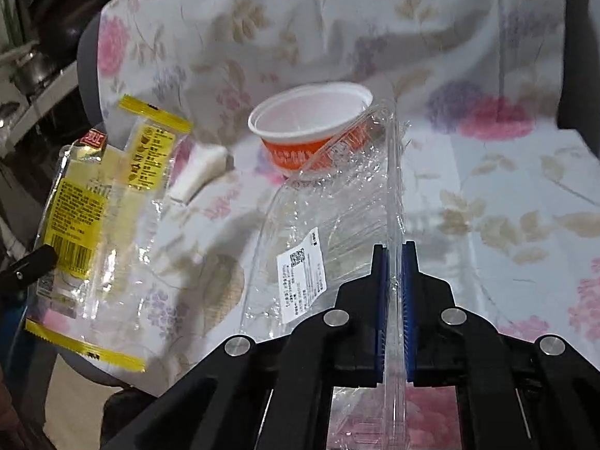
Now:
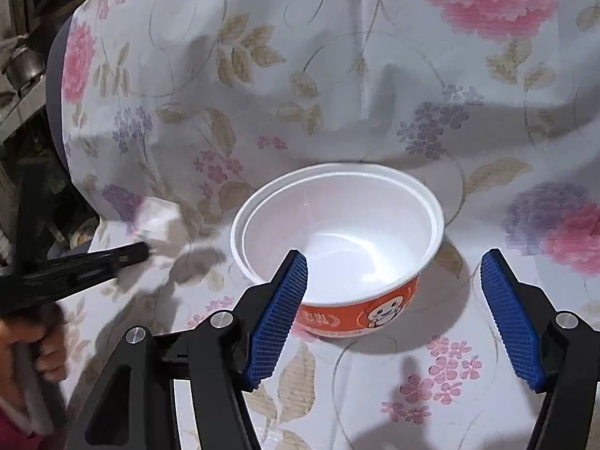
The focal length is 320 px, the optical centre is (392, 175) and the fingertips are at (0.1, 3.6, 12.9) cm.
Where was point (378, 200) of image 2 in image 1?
[338, 103]
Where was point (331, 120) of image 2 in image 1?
[305, 57]
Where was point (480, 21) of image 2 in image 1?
out of view
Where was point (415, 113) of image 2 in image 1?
[355, 46]
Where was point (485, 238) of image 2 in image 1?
[416, 127]
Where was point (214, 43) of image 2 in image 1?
[230, 18]
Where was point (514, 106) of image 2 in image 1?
[414, 34]
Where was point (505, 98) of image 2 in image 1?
[407, 29]
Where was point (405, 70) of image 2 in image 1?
[346, 21]
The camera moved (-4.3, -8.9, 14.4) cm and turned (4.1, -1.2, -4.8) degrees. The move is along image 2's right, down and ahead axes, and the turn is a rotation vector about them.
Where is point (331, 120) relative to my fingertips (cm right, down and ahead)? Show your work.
Match in image 1: (305, 57)
Lens distortion: too large to triangulate
Estimated depth: about 24.5 cm
Right of the camera = (x - centre x) * depth / focal length = (331 - 392) * 24.5 / 320 = -4.7 cm
Down from the camera = (y - centre y) * depth / focal length = (120 - 175) * 24.5 / 320 = -4.2 cm
Offset = (right, down, depth) - fingertips = (-4.7, -4.2, 24.5) - (0.1, 3.6, 12.9) = (-4.8, -7.8, 11.6) cm
Is that point where the fingertips would close? no
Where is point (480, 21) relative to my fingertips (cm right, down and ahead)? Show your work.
Match in image 1: out of view, so can't triangulate
Estimated depth: about 20.2 cm
Right of the camera: about 6.3 cm
Down from the camera: about -11.0 cm
Offset = (right, down, depth) - fingertips = (6.3, -11.0, 20.2) - (0.1, 3.6, 12.9) = (6.2, -14.6, 7.3) cm
Is that point where the fingertips would close? no
